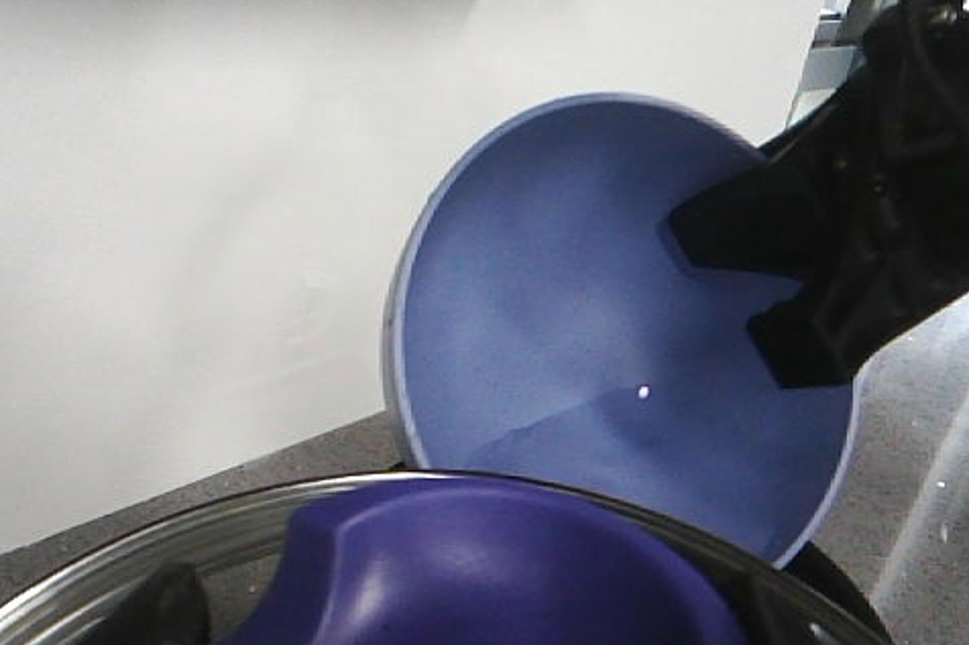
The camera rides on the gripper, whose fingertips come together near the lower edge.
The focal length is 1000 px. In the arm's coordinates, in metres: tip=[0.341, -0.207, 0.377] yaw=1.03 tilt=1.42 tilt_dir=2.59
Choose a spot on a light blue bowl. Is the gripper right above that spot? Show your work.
Light blue bowl: pixel (562, 350)
Where the gripper would land: (453, 641)
Offset right in the picture ~ 0.045 m
Offset up in the picture ~ 0.199 m
Picture right, in the arm's axes = (cos(yaw), sin(yaw)) = (cos(1.03), sin(1.03)) = (0.515, 0.857)
Picture up, in the arm's axes = (-sin(yaw), cos(yaw)) = (-0.857, 0.515)
Move = offset right * picture right + offset up * picture up = 0.045 * (0.515, 0.857) + 0.199 * (-0.857, 0.515) = (-0.147, 0.141) m
Target = tip + move = (0.341, -0.207) + (-0.147, 0.141) = (0.194, -0.066) m
Length of the move = sqrt((-0.147)**2 + 0.141**2) = 0.204 m
Lined up (within 0.02 m)? 0.204 >= 0.02, so no
